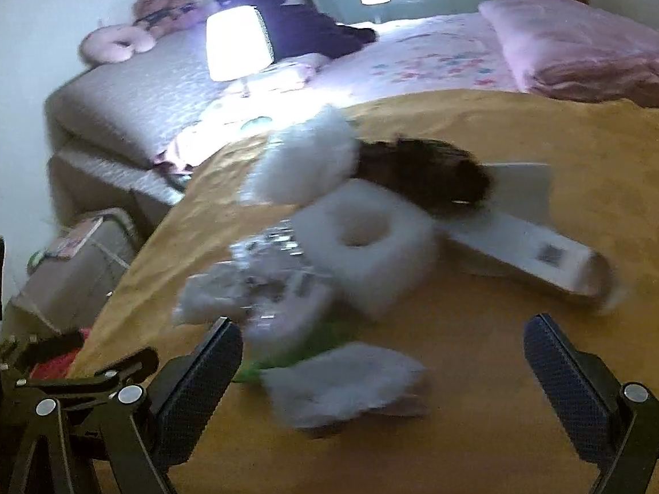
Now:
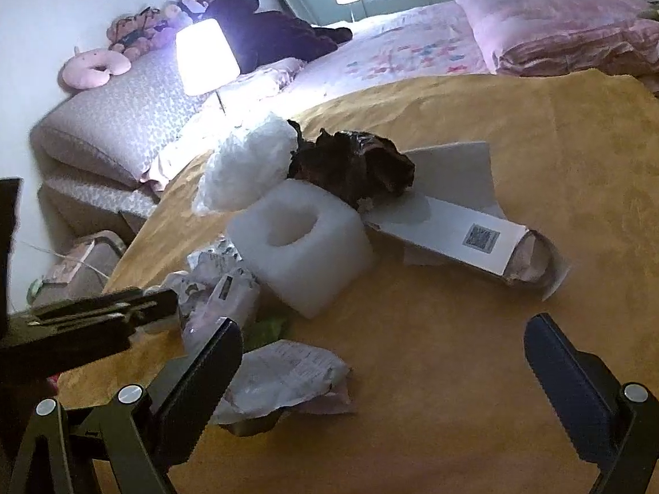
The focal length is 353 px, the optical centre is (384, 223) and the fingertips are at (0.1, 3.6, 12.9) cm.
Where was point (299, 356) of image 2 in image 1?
[377, 358]
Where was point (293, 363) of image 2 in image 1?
[372, 365]
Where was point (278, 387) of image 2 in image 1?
[360, 389]
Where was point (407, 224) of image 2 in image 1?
[475, 235]
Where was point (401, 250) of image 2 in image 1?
[458, 259]
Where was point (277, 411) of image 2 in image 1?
[360, 412]
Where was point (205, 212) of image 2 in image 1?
[251, 203]
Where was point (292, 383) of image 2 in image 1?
[374, 385]
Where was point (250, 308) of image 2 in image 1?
[324, 308]
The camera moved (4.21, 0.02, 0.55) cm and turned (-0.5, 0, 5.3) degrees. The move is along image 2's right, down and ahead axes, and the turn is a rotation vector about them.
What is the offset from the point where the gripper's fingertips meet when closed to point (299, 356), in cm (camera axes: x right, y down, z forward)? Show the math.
In image 1: (377, 358)
Lens distortion: too large to triangulate
Estimated depth ≈ 15.0 cm
Right of the camera ≈ -3.9 cm
Down from the camera ≈ 6.1 cm
From the fingertips = (right, down, depth) − fingertips = (-3.9, 6.1, 15.0) − (0.1, 3.6, 12.9) = (-4.0, 2.5, 2.1) cm
Is that point where the fingertips would close? no
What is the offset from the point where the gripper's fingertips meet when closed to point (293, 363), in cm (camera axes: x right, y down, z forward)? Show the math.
In image 1: (372, 365)
Lens distortion: too large to triangulate
Estimated depth ≈ 14.7 cm
Right of the camera ≈ -4.1 cm
Down from the camera ≈ 6.3 cm
From the fingertips = (right, down, depth) − fingertips = (-4.1, 6.3, 14.7) − (0.1, 3.6, 12.9) = (-4.2, 2.7, 1.8) cm
Is that point where the fingertips would close? no
